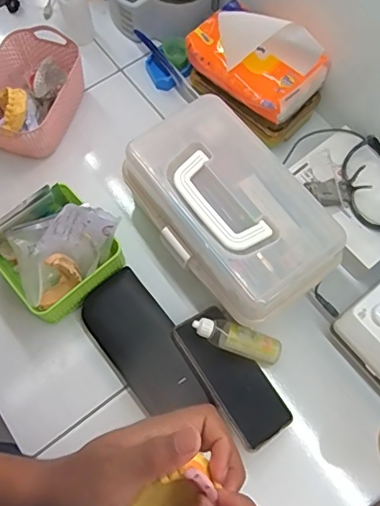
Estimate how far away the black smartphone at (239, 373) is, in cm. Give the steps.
Edge pixels: (192, 317), (273, 437)
Physical span across the view: about 16.8 cm
Span in pixels = sqrt((273 - 192)^2 + (437 - 317)^2) = 145 px
Focal length: about 480 px
Depth = focal length * physical span / span in pixels = 480 * 16.8 / 145 = 55.6 cm
